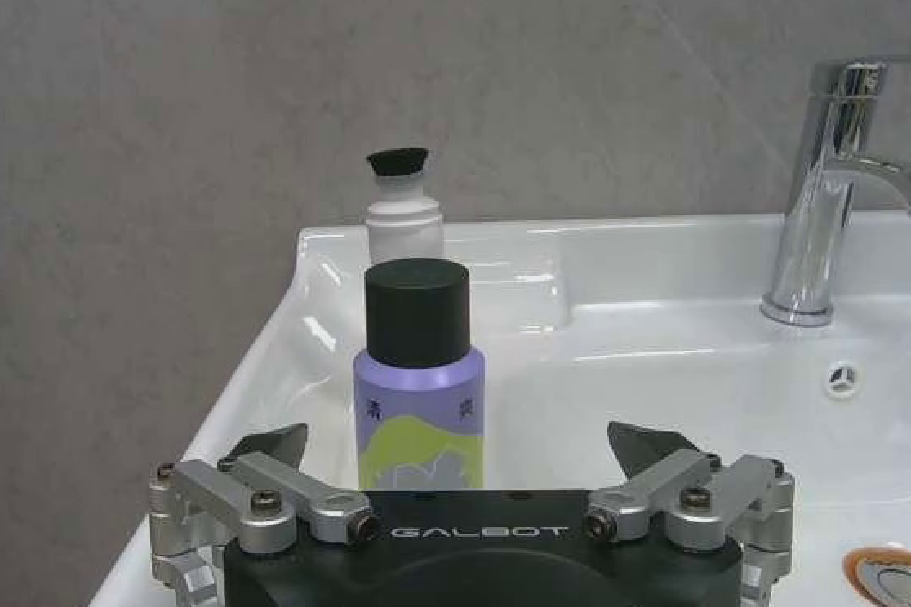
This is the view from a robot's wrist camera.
the black cap seen at 417,296 grip opening ... 0.032 meters
